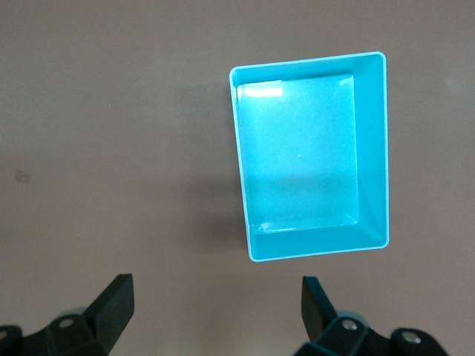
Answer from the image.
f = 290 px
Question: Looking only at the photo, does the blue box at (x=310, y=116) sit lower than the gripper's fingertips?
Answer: No.

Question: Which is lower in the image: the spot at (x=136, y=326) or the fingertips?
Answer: The spot at (x=136, y=326).

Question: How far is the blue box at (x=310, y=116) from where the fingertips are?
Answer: 17.6 in.

